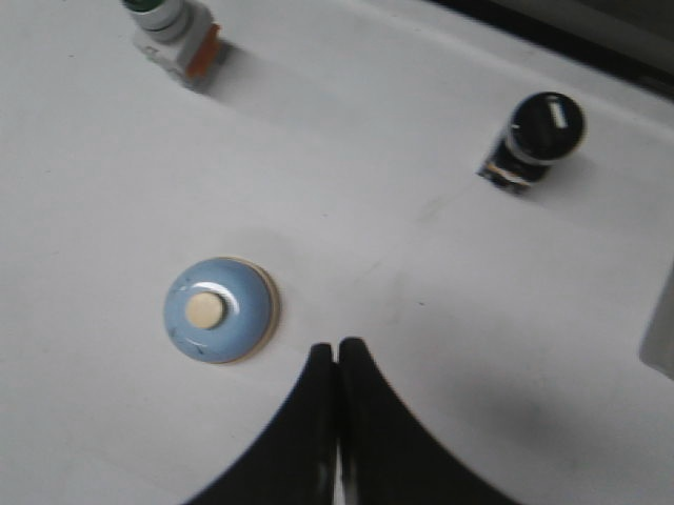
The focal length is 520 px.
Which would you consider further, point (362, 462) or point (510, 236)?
point (510, 236)

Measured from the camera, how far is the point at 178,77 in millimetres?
316

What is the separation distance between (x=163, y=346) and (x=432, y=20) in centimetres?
26.1

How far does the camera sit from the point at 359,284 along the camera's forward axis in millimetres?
311

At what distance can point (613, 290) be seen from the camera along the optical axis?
304mm

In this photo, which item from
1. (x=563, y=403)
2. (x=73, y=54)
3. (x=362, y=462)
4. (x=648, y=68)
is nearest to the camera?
(x=362, y=462)

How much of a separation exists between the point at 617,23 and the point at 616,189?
9.3 centimetres

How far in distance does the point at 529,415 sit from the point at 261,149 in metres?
0.222

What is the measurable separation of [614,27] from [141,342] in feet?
1.060

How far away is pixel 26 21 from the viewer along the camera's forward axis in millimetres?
342

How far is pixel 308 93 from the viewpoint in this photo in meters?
0.329

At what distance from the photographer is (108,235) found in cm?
32.1

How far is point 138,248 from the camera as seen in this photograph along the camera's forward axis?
0.319 meters

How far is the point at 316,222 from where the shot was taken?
317 millimetres

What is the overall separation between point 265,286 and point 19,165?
178 millimetres

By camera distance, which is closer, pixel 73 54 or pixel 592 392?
pixel 592 392

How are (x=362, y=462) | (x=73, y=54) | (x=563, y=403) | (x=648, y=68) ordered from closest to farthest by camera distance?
(x=362, y=462), (x=563, y=403), (x=648, y=68), (x=73, y=54)

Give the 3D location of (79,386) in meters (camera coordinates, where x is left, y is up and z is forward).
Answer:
(0.150, -0.086, 0.309)

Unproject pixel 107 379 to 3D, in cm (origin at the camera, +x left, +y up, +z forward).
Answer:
(13.3, -8.2, 30.9)

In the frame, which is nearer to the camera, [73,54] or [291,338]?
[291,338]

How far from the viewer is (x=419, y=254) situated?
0.312m

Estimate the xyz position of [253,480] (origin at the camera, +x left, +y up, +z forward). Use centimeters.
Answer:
(1.0, -3.0, 6.5)

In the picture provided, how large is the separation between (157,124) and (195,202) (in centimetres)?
5.7
